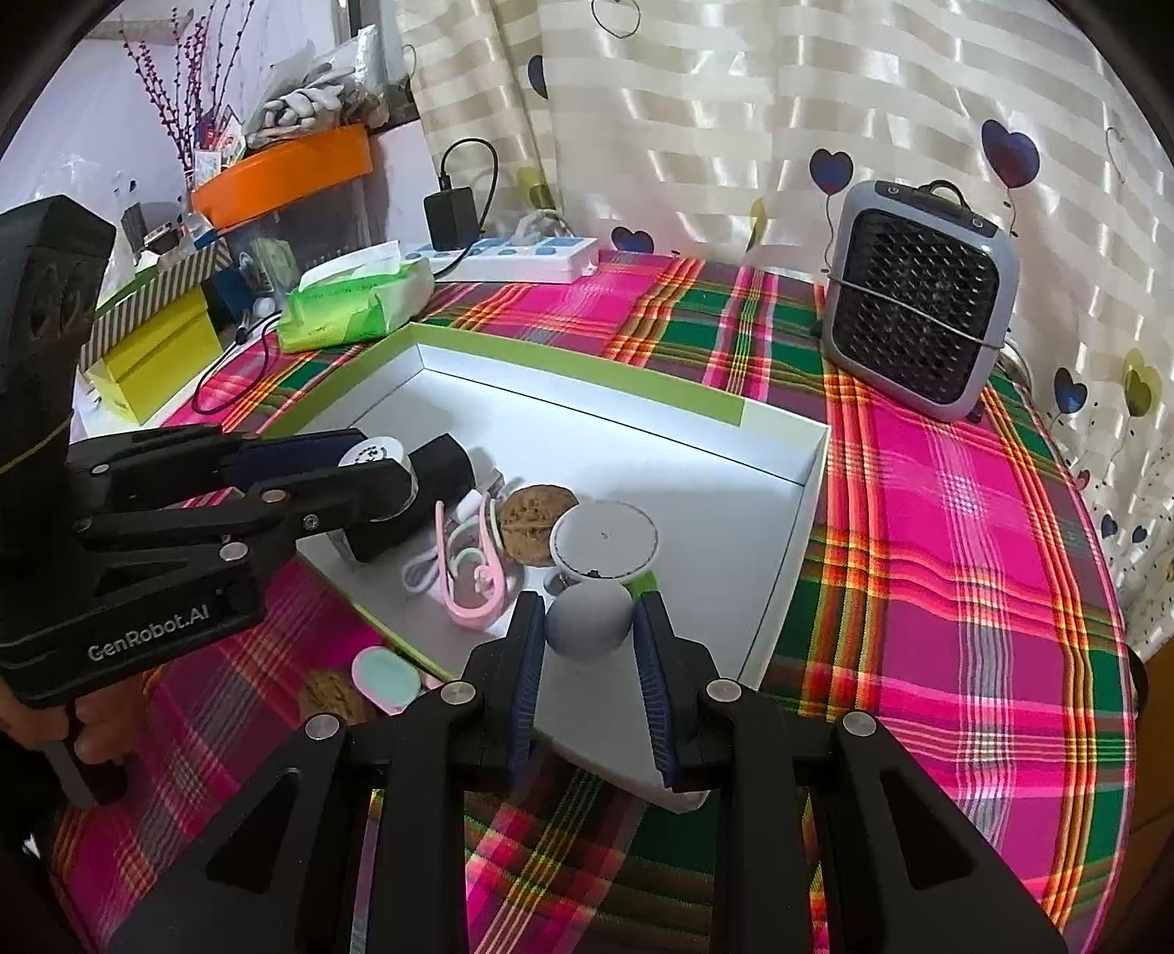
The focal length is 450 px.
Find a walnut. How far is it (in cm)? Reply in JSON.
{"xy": [533, 523], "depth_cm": 15.0}
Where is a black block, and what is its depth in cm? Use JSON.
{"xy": [441, 468], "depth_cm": 17.3}
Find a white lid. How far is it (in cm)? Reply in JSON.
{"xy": [602, 540], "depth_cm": 13.3}
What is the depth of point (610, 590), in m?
0.116
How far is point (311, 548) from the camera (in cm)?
17.8
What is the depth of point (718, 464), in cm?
19.7
